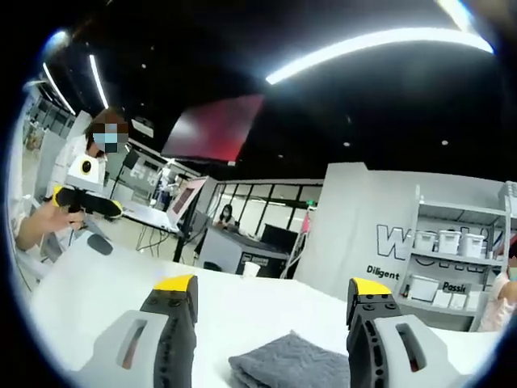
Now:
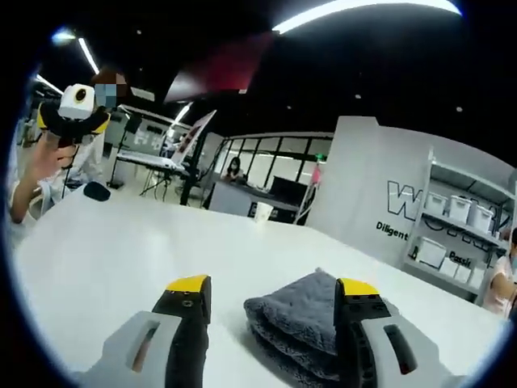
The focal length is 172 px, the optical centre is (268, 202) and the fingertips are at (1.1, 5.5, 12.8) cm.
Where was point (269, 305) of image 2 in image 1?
[246, 361]
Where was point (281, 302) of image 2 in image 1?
[256, 359]
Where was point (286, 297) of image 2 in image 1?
[260, 355]
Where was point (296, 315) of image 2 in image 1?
[266, 369]
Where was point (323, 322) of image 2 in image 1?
[287, 374]
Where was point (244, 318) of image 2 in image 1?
[229, 368]
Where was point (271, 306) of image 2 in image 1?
[248, 362]
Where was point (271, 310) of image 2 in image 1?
[246, 365]
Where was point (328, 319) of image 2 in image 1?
[291, 372]
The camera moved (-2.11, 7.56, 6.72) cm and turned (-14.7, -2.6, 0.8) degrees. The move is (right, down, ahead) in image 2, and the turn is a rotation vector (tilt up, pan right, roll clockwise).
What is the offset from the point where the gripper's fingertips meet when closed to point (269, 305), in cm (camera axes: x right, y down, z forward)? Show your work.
In image 1: (246, 361)
Lens distortion: too large to triangulate
Estimated depth ≈ 15.2 cm
Right of the camera ≈ 0.0 cm
Down from the camera ≈ 10.5 cm
Offset = (right, down, depth) - fingertips = (0.0, 10.5, 15.2) - (1.1, 5.5, 12.8) = (-1.1, 5.0, 2.4) cm
Is that point where the fingertips would close? no
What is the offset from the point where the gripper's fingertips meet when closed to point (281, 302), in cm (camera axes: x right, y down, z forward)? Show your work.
In image 1: (256, 359)
Lens distortion: too large to triangulate
Estimated depth ≈ 16.4 cm
Right of the camera ≈ 1.4 cm
Down from the camera ≈ 10.9 cm
Offset = (right, down, depth) - fingertips = (1.4, 10.9, 16.4) - (1.1, 5.5, 12.8) = (0.3, 5.4, 3.6) cm
Is that point where the fingertips would close? no
